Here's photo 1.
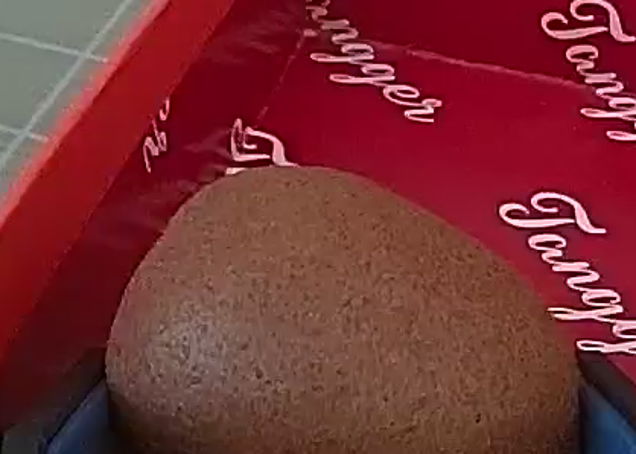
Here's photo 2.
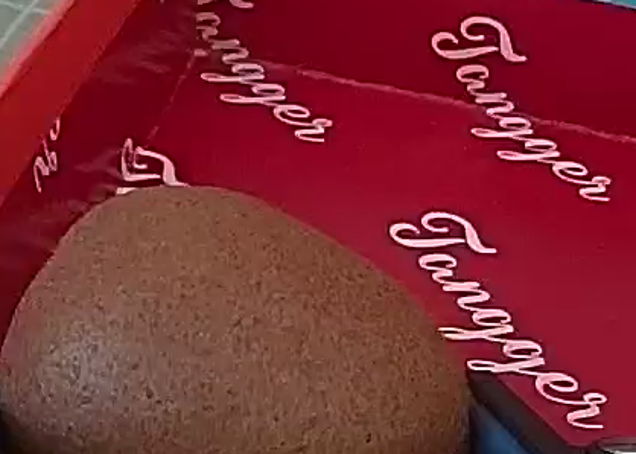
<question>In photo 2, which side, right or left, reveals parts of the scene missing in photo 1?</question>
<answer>Right.</answer>
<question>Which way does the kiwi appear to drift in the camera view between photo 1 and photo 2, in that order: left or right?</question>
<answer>Left.</answer>
